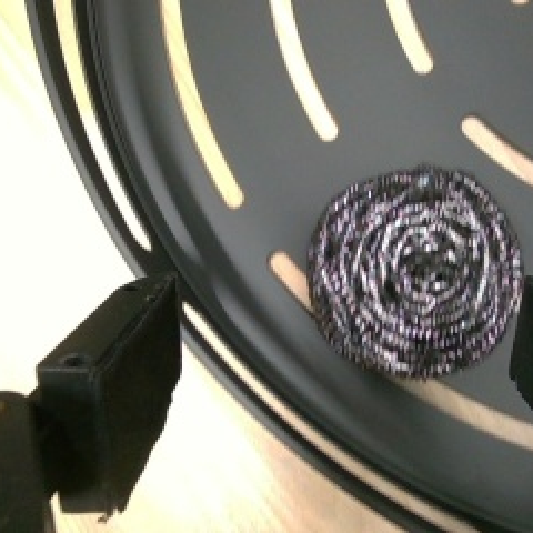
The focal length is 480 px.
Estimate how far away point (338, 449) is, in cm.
16.3
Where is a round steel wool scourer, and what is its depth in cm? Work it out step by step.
Location: (416, 256)
Edges: (309, 272), (520, 272)
Apparent size = 520 - 309 = 211 px
True size ~ 5.5 cm
Depth = focal length * true size / apparent size = 480 * 5.5 / 211 = 12.5 cm
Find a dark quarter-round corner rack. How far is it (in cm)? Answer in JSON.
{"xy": [272, 101], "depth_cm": 17.2}
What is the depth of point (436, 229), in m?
0.124
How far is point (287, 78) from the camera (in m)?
0.172
